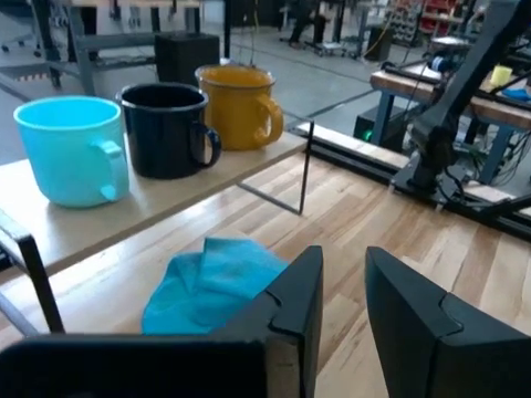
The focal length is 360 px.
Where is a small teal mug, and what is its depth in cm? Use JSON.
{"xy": [52, 134], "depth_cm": 30.3}
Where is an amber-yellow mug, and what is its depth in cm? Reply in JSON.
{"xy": [243, 112], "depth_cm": 48.1}
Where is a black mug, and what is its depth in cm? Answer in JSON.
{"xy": [157, 164], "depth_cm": 41.1}
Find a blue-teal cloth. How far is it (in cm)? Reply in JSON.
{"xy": [217, 278], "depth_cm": 44.2}
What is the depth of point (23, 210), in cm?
34.1
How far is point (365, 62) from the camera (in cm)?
565.6
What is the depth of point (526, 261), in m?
0.64
